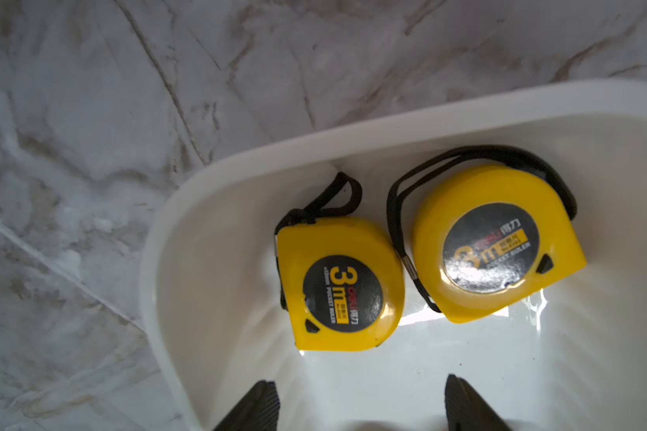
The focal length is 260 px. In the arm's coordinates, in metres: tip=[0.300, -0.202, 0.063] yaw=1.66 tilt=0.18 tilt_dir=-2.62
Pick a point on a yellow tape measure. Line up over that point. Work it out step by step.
Yellow tape measure: pixel (339, 262)
Spot straight below the gripper: (366, 346)
Gap right in the picture ≈ -0.011 m
Gap up in the picture ≈ 0.038 m
Picture right, in the arm's axes = (cos(yaw), sin(yaw)) = (cos(1.66), sin(1.66)) = (-0.089, 0.996)
Picture up, in the arm's axes = (-sin(yaw), cos(yaw)) = (-0.996, -0.089)
Move = gap right · picture right + gap up · picture up = -0.011 · (-0.089, 0.996) + 0.038 · (-0.996, -0.089) = (-0.037, -0.014) m
Goal = tip + move = (0.300, -0.202) + (-0.037, -0.014) = (0.263, -0.216) m
Distance to move = √((-0.037)² + (-0.014)²) = 0.040 m
Lined up before moving (within 0.02 m)? 0.040 ≥ 0.02, so no
